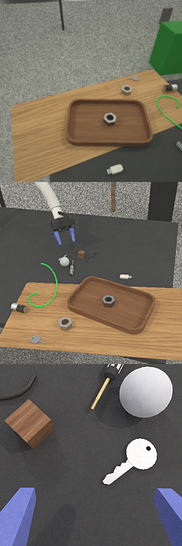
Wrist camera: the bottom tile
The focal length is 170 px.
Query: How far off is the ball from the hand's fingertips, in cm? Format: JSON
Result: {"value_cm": 8.0}
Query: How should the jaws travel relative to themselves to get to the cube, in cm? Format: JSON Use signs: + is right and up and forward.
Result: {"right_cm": -4.2, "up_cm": 1.3, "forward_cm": 5.4}
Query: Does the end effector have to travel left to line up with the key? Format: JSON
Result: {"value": false}
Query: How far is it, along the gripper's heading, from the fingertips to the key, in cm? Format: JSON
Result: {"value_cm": 5.6}
